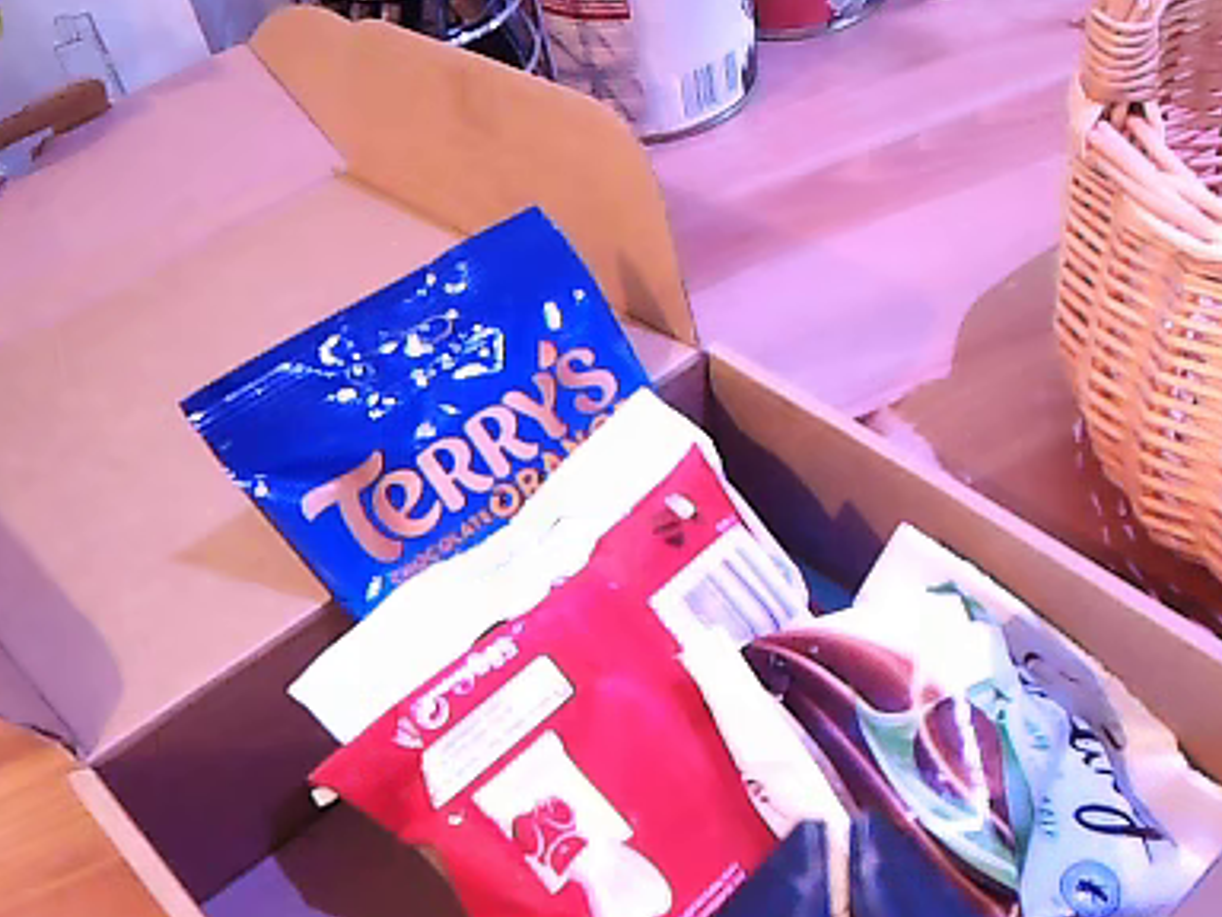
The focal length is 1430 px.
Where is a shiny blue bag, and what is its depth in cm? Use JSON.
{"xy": [389, 434], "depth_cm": 35.6}
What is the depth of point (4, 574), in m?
0.39
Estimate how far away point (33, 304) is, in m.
0.46
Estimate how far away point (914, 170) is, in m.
0.58
